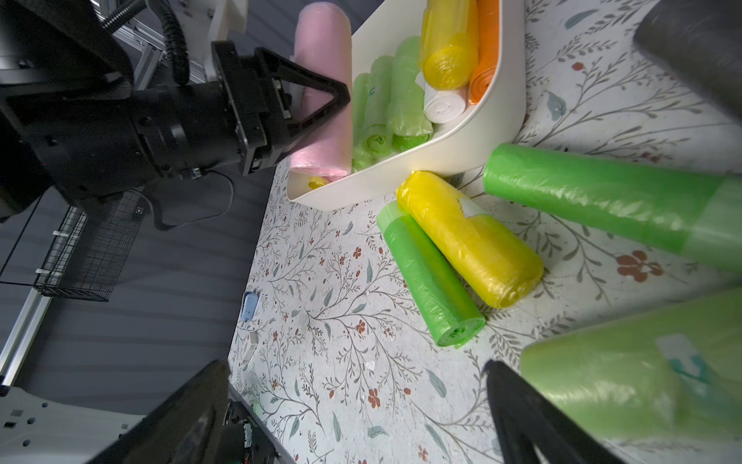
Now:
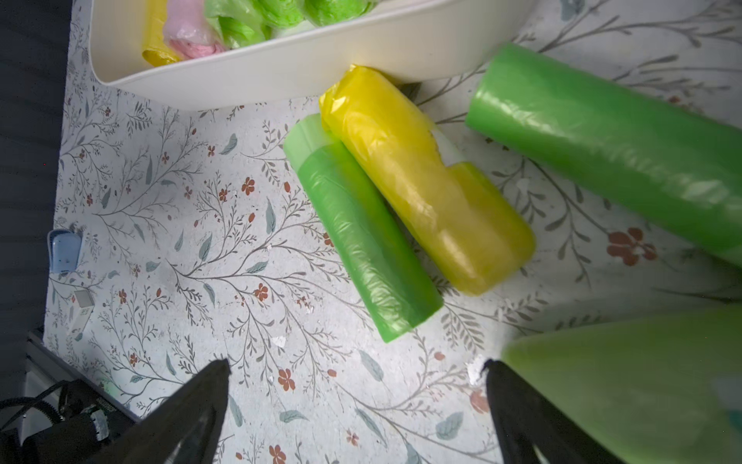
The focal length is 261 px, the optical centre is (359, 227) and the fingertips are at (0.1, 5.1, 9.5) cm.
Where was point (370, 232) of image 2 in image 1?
[425, 266]
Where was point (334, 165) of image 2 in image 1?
[405, 228]
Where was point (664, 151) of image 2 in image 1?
[601, 188]
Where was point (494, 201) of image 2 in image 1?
[503, 235]
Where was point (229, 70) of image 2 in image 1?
[349, 185]
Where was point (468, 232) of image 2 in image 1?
[483, 254]
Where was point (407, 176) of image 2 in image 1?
[443, 226]
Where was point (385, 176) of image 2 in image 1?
[431, 228]
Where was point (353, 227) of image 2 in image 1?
[413, 263]
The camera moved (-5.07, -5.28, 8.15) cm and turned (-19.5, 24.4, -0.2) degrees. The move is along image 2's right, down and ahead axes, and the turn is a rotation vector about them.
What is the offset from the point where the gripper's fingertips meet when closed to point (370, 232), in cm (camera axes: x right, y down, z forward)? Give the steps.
Match in image 1: (425, 266)
Lens distortion: small
Without the rotation = (425, 266) rotated by (19.5, -24.4, 0.2) degrees = (311, 175)
Disparity in x = 311 - 370 = -59 px
Pixels from centre = 311 - 359 = -48 px
Depth = (focal length * move right - pixels from centre * move ahead) / disparity = (261 * (-5.07) - (-48) * 8.15) / (-59) = (-1323.27 - (-391.2)) / (-59) = -932.07 / (-59) = 15.8 cm
Right of the camera = (x - centre x) * depth / focal length = (370 - 359) * 15.8 / 261 = 0.7 cm
Down from the camera = (y - centre y) * depth / focal length = (232 - 227) * 15.8 / 261 = 0.3 cm
From the fingertips = (right, down, depth) - fingertips = (0.7, 0.3, 15.8) - (0.1, 5.1, 9.5) = (0.6, -4.8, 6.3) cm
Between the fingers? no
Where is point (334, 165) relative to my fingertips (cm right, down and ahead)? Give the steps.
Match in image 1: (405, 228)
Lens distortion: small
Without the rotation = (405, 228) rotated by (19.5, -24.4, 0.2) degrees = (290, 133)
Disparity in x = 290 - 334 = -44 px
Pixels from centre = 290 - 359 = -69 px
Depth = (focal length * move right - pixels from centre * move ahead) / disparity = (261 * (-5.07) - (-69) * 8.15) / (-44) = (-1323.27 - (-562.35)) / (-44) = -760.92 / (-44) = 17.3 cm
Right of the camera ≈ -1.6 cm
Down from the camera ≈ -3.8 cm
From the fingertips = (right, down, depth) - fingertips = (-1.6, -3.8, 17.3) - (0.1, 5.1, 9.5) = (-1.7, -8.9, 7.8) cm
Between the fingers? no
